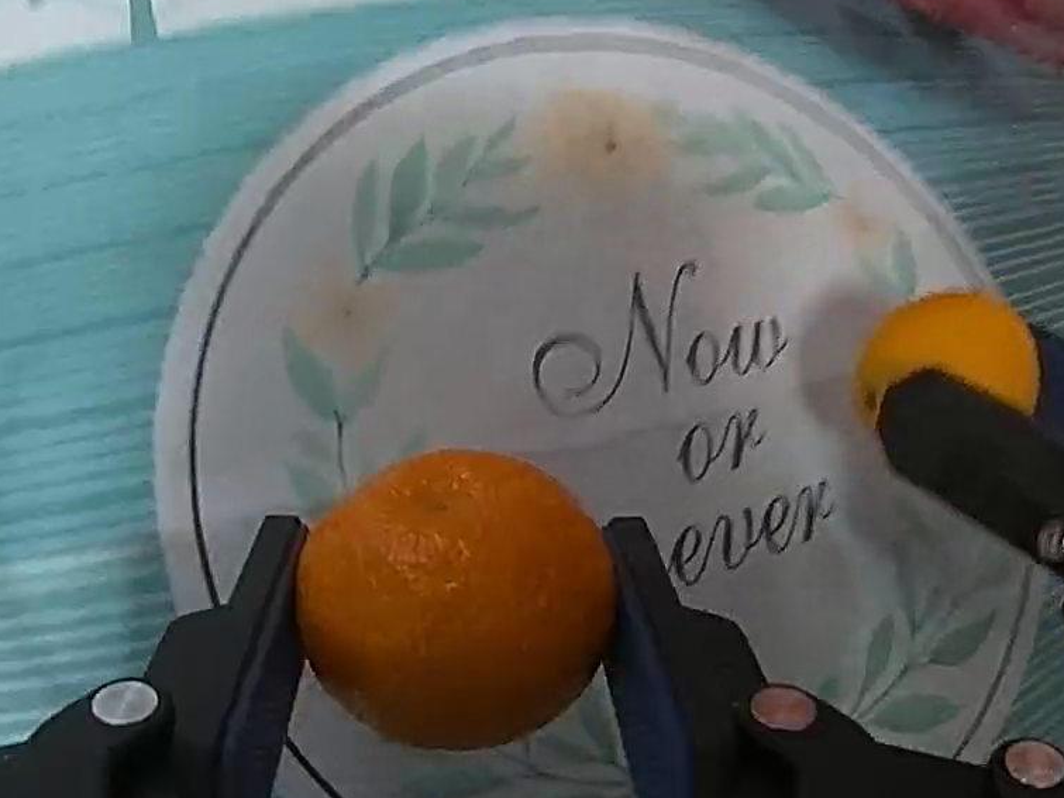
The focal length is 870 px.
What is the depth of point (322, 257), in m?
0.171
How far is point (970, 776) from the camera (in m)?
0.066
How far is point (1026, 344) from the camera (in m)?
0.126
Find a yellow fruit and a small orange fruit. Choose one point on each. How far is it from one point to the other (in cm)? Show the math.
Yellow fruit: at (974, 339), depth ~ 12.5 cm
Small orange fruit: at (457, 587), depth ~ 9.5 cm
Gap across the image ~ 9.2 cm
Depth gap = 12.5 - 9.5 = 3.0 cm
Distance = sqrt(gap across the image**2 + depth gap**2) = sqrt(9.2**2 + 3.0**2) = 9.7 cm
